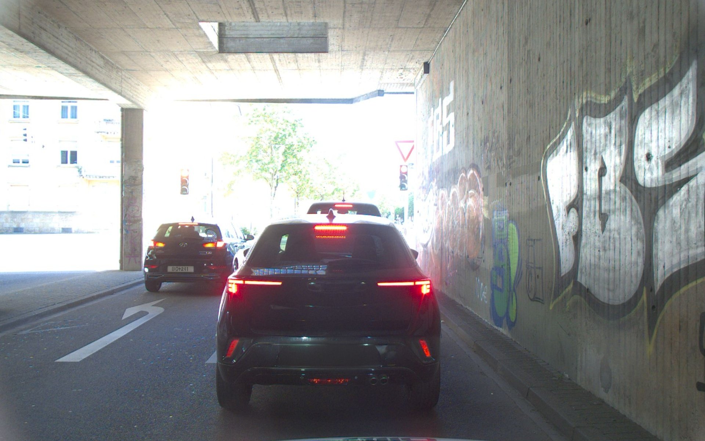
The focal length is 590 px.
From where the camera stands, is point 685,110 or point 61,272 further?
point 61,272

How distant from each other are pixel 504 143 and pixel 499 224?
1043 millimetres

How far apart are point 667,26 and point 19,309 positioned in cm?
909

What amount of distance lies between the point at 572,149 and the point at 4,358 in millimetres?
6130

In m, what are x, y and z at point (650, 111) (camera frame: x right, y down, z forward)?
(2.07, -0.71, 4.19)

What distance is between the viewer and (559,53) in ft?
19.3

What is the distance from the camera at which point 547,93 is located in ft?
20.2

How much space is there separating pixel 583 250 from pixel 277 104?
44.4 feet

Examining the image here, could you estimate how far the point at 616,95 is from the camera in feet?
15.5

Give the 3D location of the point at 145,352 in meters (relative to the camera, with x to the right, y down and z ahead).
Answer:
(-2.41, 1.47, 6.72)

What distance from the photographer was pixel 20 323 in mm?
8036

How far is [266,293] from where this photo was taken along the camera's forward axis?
4.36 meters

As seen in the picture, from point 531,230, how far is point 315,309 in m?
3.37

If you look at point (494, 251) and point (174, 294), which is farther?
point (174, 294)

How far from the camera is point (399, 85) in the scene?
52.3 feet

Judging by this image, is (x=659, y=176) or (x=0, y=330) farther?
(x=0, y=330)

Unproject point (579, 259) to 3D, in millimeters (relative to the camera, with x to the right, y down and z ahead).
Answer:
(2011, 368, 5375)

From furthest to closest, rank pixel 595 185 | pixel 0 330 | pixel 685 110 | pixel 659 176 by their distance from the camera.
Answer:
pixel 0 330 → pixel 595 185 → pixel 659 176 → pixel 685 110

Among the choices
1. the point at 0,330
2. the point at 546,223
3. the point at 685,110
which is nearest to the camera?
the point at 685,110

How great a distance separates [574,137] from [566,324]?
1.68 meters

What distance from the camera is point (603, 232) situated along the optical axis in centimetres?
493

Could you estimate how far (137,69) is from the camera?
13.7 m

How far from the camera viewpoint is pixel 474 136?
30.8 feet
